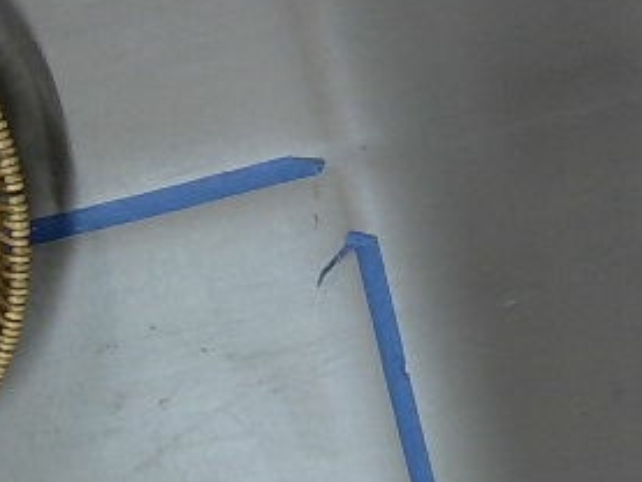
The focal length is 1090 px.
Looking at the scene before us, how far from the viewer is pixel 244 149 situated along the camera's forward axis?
43.3 cm

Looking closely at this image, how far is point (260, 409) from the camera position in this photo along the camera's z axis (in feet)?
1.489

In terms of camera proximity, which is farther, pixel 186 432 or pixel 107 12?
pixel 186 432

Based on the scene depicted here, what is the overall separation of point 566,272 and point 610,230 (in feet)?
0.077

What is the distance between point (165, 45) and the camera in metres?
0.427

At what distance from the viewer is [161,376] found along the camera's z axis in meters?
0.454

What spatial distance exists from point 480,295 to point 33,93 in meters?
0.195

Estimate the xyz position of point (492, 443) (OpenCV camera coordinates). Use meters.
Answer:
(0.072, 0.085, 0.449)

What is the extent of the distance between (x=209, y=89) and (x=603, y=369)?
194 mm

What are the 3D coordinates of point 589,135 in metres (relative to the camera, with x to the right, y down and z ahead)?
(0.104, -0.040, 0.422)

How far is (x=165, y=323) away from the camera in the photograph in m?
0.450

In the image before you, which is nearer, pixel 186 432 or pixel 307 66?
pixel 307 66

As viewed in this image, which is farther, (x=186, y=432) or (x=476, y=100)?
(x=186, y=432)

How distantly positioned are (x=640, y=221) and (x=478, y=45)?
94 millimetres

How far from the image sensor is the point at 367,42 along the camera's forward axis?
16.59 inches

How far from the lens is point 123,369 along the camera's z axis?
455mm

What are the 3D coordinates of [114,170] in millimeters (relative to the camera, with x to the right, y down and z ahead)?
(-83, -28, 439)

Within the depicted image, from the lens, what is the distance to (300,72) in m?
0.425

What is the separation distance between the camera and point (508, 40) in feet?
1.370

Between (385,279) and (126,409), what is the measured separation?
0.124 metres

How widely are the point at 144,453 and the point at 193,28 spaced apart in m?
0.178
